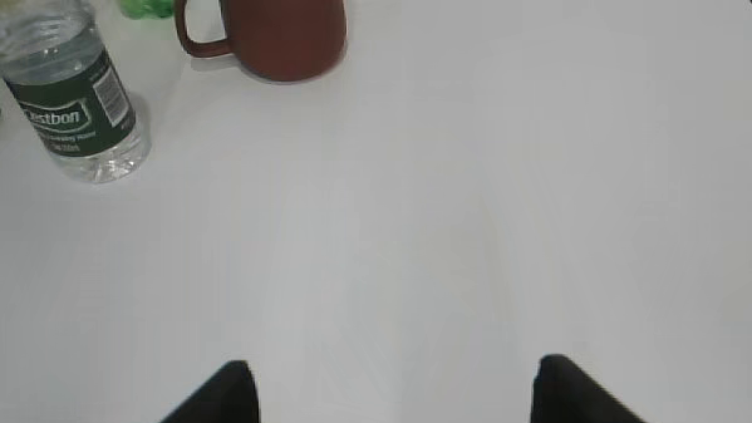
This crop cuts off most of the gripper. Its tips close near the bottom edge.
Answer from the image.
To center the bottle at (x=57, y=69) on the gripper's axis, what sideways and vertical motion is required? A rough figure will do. The gripper should go 172 mm left and 39 mm up.
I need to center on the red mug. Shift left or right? From what I can see, left.
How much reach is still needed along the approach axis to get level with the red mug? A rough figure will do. About 337 mm, forward only.
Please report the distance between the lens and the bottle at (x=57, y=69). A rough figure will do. 322 mm.
